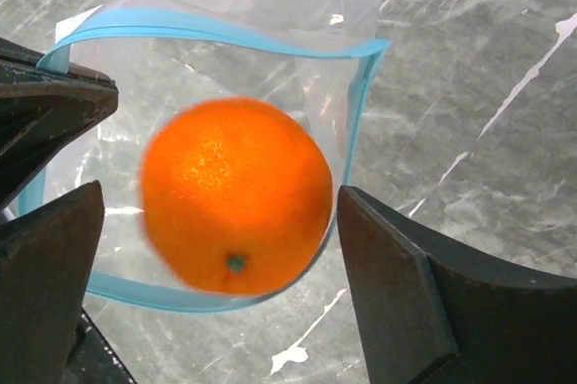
Give me the depth of the orange.
14.1 cm
how far is the orange off the gripper centerline, left or right?
right: 0.6 cm
